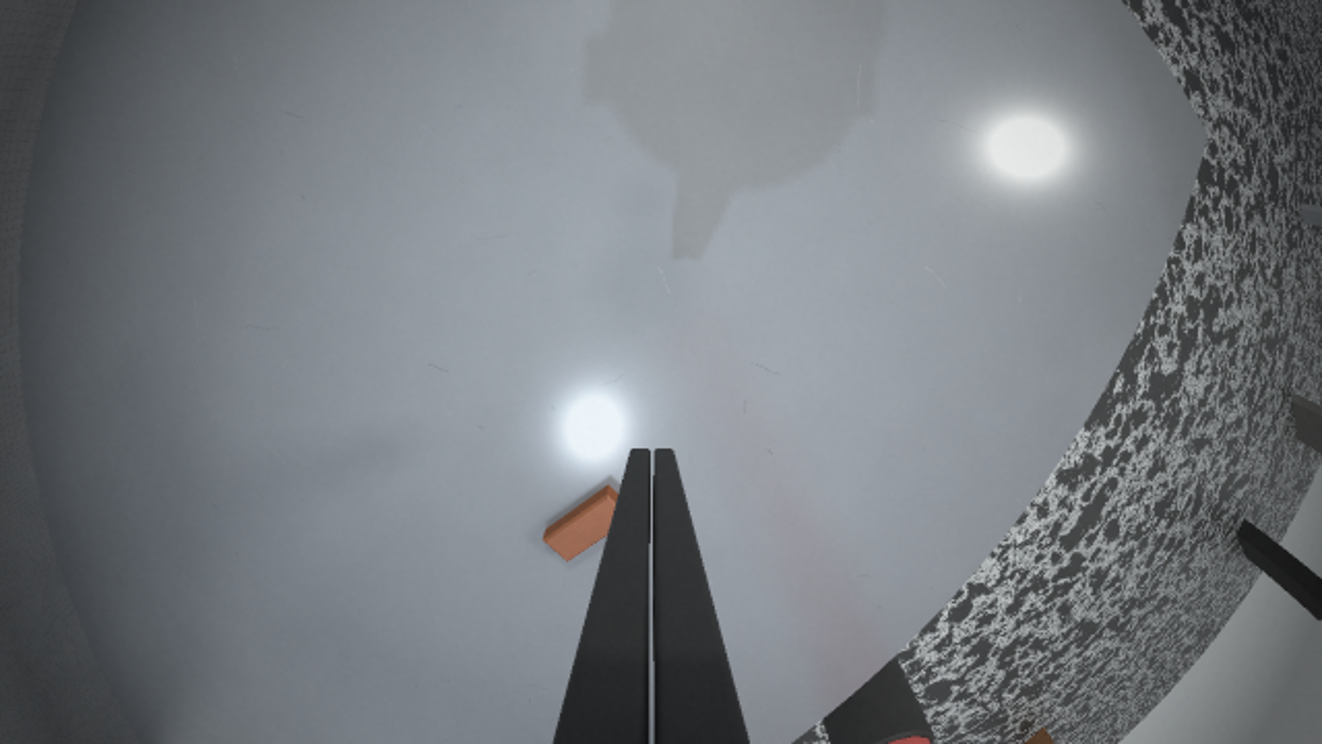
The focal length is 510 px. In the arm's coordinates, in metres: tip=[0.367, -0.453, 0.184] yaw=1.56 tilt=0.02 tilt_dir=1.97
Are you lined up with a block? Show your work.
Block: at (583, 525)
Where the gripper would land: (649, 363)
Gap right in the picture ≈ -0.032 m
Gap up in the picture ≈ -0.078 m
Picture right, in the arm's axes = (cos(yaw), sin(yaw)) = (cos(1.56), sin(1.56)) = (0.011, 1.000)
Picture up, in the arm's axes = (-sin(yaw), cos(yaw)) = (-1.000, 0.011)
Move = gap right · picture right + gap up · picture up = -0.032 · (0.011, 1.000) + (-0.078) · (-1.000, 0.011) = (0.078, -0.033) m
Target = tip + move = (0.367, -0.453) + (0.078, -0.033) = (0.445, -0.486) m
Length of the move = √(0.078² + (-0.033)²) = 0.085 m
Lined up (within 0.02 m)? 0.085 ≥ 0.02, so no
